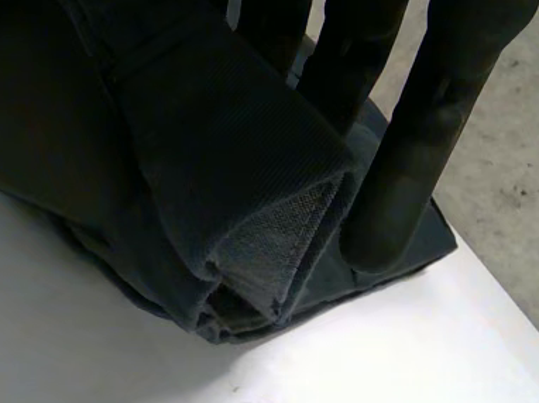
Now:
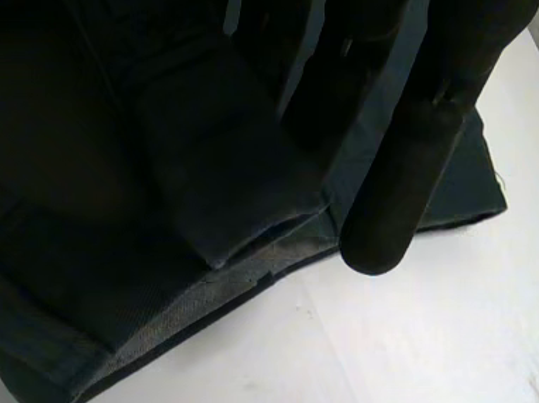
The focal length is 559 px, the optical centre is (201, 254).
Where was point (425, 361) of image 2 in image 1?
out of view
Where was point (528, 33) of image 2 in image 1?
hidden
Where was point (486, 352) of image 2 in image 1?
out of view
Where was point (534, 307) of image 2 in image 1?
out of view
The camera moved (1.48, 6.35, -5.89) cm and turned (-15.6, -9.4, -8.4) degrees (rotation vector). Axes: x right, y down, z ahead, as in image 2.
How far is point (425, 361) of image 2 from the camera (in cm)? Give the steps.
Match in image 1: out of view, so can't triangulate
Estimated depth ≈ 26.6 cm
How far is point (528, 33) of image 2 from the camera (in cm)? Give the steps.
Match in image 1: hidden, so can't triangulate
Estimated depth ≈ 61.3 cm
